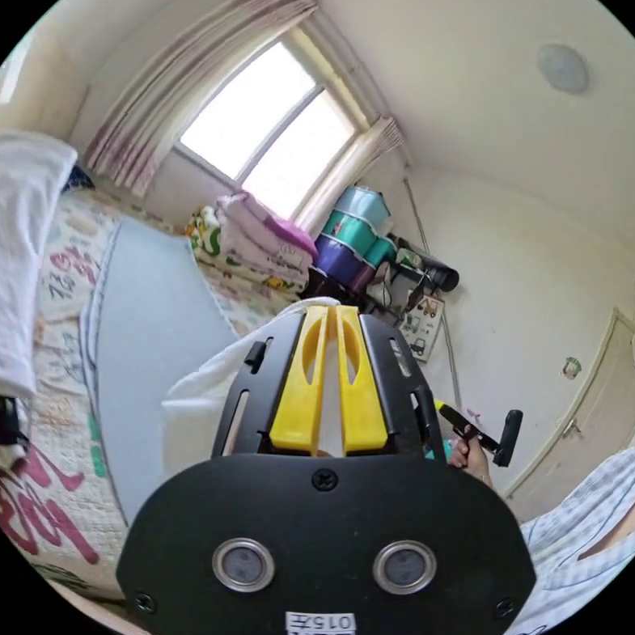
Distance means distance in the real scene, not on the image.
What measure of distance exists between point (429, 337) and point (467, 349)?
433 mm

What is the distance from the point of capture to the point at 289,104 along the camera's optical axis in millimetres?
1765

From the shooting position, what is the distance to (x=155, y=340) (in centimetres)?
51.0

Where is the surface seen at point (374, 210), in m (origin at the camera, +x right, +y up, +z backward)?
(0.586, 1.110, -2.162)

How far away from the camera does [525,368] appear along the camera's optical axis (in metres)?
1.650

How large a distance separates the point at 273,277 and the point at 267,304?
30.2 centimetres

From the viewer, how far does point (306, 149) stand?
2.193 meters

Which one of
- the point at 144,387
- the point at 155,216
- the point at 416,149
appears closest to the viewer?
the point at 144,387

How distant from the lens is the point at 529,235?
1.775 metres

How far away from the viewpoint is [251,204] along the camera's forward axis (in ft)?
4.265

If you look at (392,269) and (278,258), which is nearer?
(278,258)

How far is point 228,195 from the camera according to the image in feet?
5.845

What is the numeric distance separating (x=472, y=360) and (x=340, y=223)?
6.586 ft

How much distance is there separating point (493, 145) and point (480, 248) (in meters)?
1.243

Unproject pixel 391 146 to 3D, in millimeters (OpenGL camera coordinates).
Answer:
(949, 2217, -2333)

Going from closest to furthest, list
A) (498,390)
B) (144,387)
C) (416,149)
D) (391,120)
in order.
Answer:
(144,387), (498,390), (391,120), (416,149)

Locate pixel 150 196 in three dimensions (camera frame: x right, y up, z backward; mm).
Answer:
(-1362, 936, -1374)

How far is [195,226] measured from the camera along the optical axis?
1480 millimetres

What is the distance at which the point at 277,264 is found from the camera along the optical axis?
1.618 meters

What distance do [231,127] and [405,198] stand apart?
2.473 metres

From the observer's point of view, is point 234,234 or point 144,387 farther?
point 234,234

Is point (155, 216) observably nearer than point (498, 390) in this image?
Yes

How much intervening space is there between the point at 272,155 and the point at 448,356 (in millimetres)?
2847
